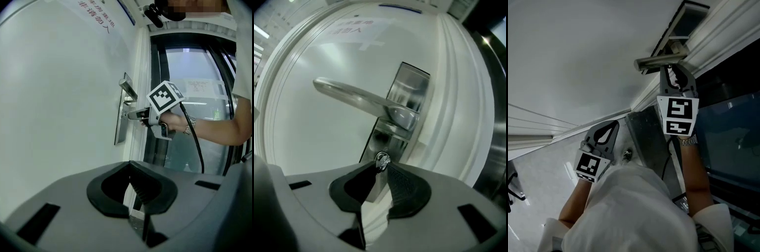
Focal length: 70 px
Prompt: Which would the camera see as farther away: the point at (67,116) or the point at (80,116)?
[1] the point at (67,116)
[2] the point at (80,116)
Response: 2

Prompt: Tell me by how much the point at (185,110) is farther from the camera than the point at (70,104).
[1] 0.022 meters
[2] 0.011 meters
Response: 1

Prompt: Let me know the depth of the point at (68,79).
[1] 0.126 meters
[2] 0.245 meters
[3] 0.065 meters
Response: 1

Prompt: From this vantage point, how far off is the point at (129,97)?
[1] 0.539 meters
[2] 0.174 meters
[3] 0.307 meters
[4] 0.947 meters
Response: 3

